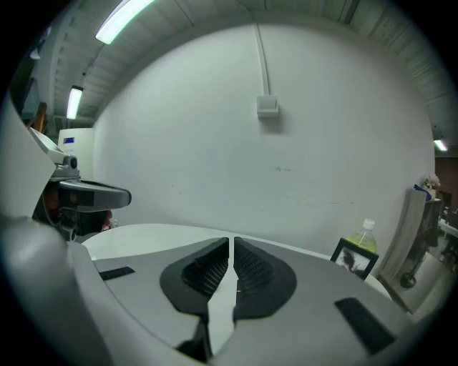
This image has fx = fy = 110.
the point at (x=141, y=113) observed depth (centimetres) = 63.4
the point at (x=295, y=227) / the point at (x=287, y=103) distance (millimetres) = 572
